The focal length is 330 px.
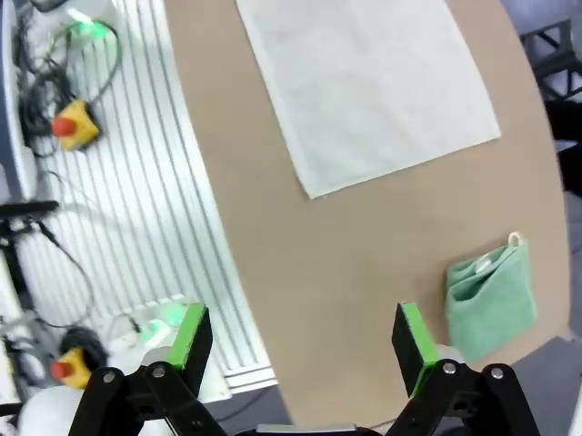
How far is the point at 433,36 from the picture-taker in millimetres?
435

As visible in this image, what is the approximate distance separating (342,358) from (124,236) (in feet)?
1.504

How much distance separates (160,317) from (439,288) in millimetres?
505

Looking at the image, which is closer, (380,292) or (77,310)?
(380,292)

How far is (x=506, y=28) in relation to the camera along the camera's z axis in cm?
43.3

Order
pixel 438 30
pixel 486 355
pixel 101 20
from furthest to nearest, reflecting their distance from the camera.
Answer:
1. pixel 101 20
2. pixel 486 355
3. pixel 438 30

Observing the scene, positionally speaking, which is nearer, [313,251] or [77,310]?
[313,251]

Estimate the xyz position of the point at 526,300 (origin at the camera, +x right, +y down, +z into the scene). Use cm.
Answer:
(41.1, 13.4, 46.6)

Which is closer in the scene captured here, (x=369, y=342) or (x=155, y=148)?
(x=369, y=342)

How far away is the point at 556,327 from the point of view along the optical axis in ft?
1.646

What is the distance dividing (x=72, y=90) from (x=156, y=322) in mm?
523

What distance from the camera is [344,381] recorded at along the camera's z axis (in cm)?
48.9

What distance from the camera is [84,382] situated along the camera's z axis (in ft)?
1.795

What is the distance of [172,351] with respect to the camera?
109 mm

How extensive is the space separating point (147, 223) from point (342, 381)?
0.448m

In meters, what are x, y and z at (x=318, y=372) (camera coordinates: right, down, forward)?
(0.042, 0.236, 0.486)

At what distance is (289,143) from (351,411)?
45.0 centimetres

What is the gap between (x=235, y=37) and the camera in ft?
1.420

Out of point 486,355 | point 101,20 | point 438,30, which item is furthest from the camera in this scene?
point 101,20

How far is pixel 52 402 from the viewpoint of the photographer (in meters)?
0.559

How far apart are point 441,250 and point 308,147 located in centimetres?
25.2

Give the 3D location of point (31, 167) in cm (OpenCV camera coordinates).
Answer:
(-55.2, -11.8, 53.8)

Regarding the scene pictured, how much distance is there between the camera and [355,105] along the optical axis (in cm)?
44.5
